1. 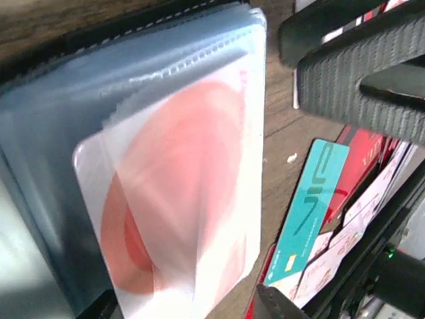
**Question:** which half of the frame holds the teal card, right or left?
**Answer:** right

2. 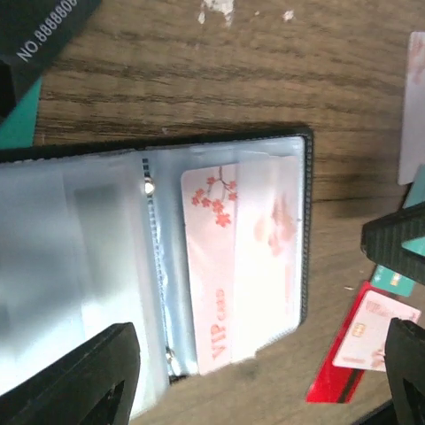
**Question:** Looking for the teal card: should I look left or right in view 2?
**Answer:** left

